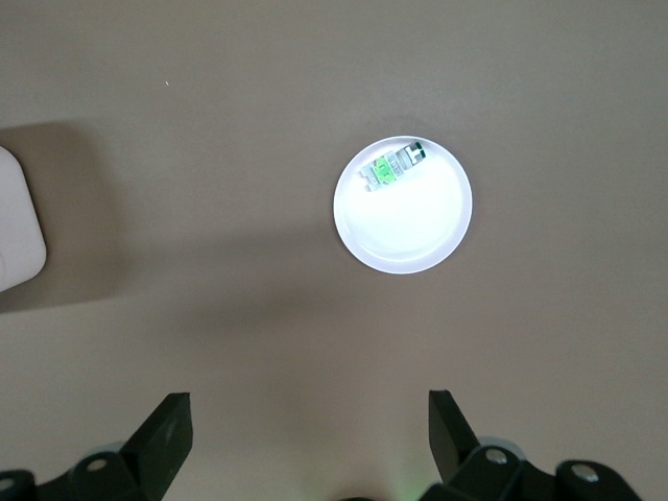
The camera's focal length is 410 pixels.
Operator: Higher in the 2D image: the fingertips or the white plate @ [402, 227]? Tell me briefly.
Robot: In the 2D image, the white plate @ [402, 227] appears higher than the fingertips.
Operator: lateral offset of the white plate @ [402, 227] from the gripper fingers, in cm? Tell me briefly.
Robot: Just about 10.6 cm right.
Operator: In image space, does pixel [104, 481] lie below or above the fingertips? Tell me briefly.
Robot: In the 2D image, pixel [104, 481] is below the fingertips.
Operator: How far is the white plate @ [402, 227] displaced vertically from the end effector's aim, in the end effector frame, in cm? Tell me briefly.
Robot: Estimate: 4.8 cm up.
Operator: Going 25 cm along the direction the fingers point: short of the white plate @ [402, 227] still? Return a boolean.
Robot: True
